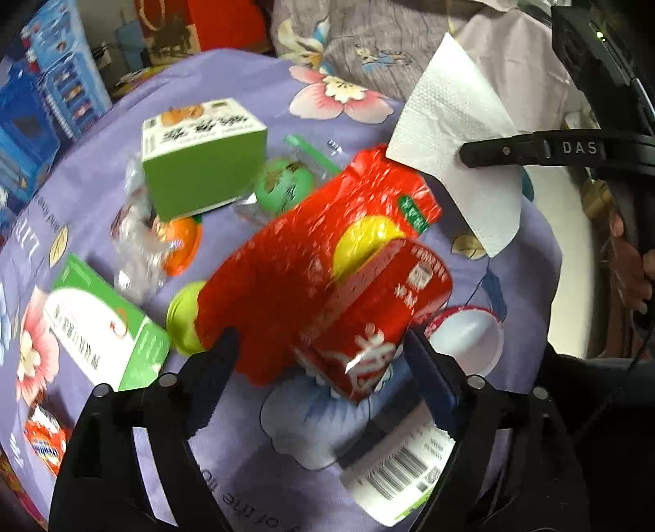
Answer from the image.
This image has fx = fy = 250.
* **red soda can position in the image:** (373, 319)
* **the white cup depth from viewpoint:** 14 centimeters.
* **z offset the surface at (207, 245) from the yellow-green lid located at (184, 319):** 3 centimeters.
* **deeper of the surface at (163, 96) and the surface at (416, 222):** The surface at (163, 96).
